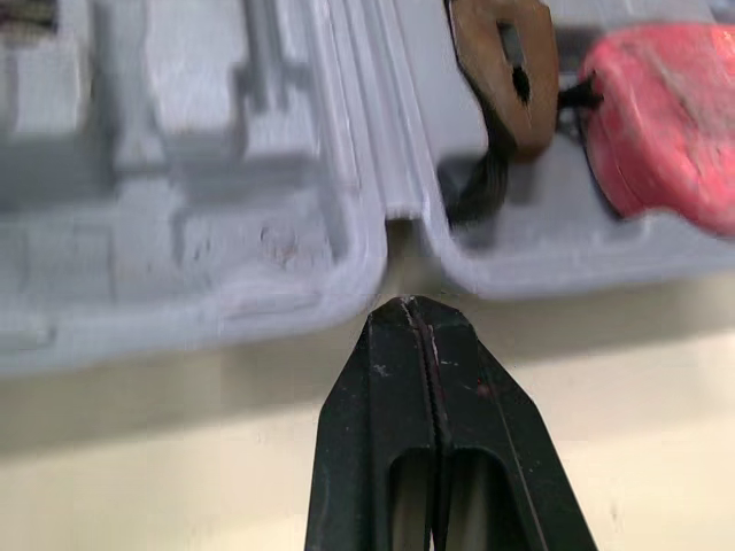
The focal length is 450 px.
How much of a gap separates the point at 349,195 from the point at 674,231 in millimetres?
74

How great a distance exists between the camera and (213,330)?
0.078 metres

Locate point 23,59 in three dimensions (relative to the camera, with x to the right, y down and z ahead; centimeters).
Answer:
(-6.7, -4.1, 8.6)

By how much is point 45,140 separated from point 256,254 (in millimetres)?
44

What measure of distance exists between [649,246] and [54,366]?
4.66 inches

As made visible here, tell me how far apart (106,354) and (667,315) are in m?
0.124

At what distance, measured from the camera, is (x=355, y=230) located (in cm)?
8.6

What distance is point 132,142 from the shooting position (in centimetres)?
9.2

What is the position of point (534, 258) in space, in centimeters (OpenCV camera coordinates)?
(3.4, -0.3, 9.4)

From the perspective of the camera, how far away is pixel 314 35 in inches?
3.88

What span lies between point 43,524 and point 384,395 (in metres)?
0.071

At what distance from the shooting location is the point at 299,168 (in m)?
0.104

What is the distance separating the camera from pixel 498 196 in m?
0.103

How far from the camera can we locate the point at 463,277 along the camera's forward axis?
0.088m

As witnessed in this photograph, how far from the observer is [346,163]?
0.090m

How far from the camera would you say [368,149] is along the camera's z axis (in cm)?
9.2

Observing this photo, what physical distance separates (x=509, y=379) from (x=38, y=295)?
85 mm

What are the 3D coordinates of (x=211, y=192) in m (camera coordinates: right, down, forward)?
(-0.034, -0.018, 0.097)

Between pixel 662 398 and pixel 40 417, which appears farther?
pixel 662 398
